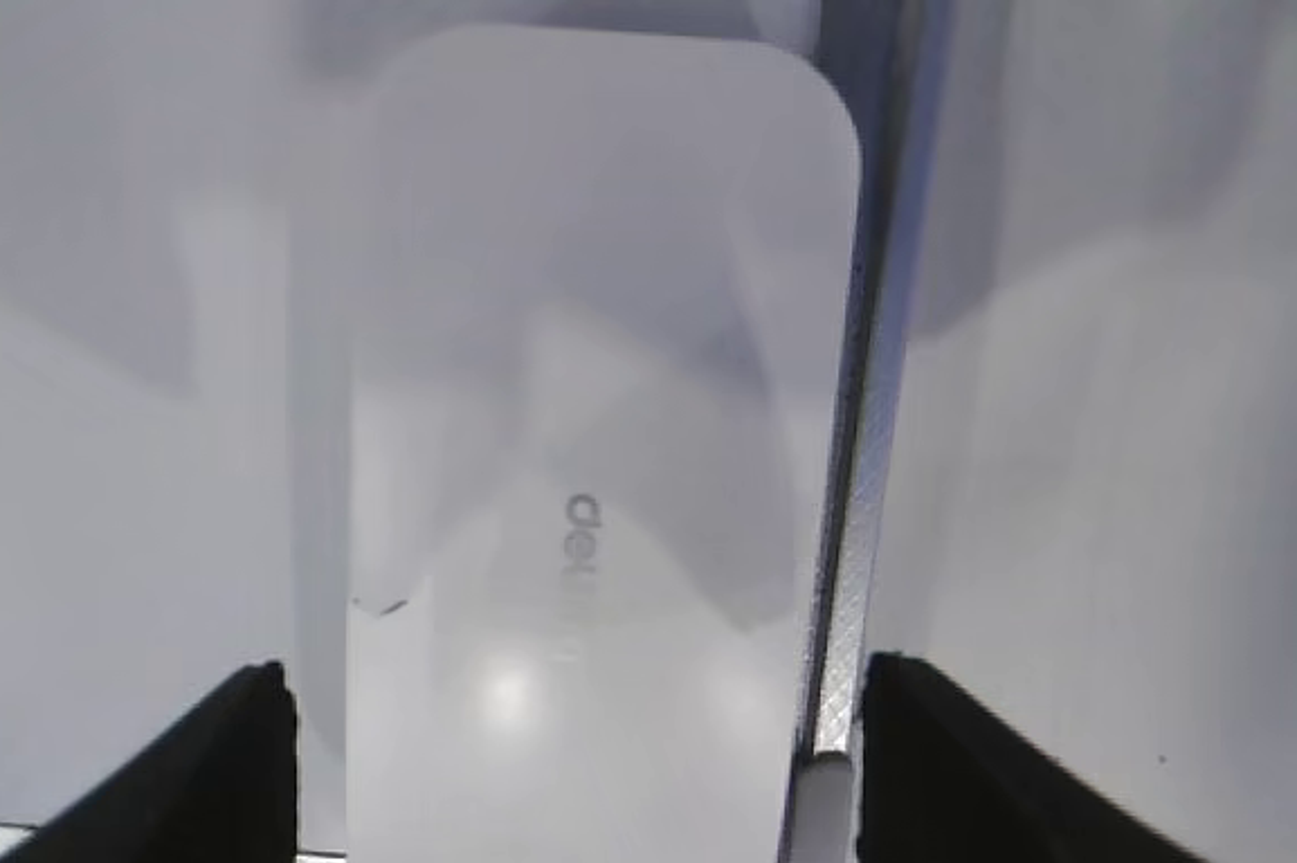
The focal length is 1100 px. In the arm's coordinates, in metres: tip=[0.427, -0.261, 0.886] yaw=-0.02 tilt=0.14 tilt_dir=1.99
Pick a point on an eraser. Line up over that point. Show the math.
Eraser: pixel (590, 518)
Where the gripper would land: (581, 627)
Error right in the image ≈ 0.001 m
Error up in the image ≈ 0.016 m
Image right, in the arm's axes = (cos(yaw), sin(yaw)) = (cos(-0.02), sin(-0.02)) = (1.000, -0.020)
Image up, in the arm's axes = (-sin(yaw), cos(yaw)) = (0.020, 1.000)
Move = error right × image right + error up × image up = 0.001 × (1.000, -0.020) + 0.016 × (0.020, 1.000) = (0.001, 0.016) m
Target = tip + move = (0.427, -0.261) + (0.001, 0.016) = (0.428, -0.245) m
Length of the move = √(0.001² + 0.016²) = 0.016 m
Lined up already (within 0.02 m)? 0.016 < 0.02, so yes
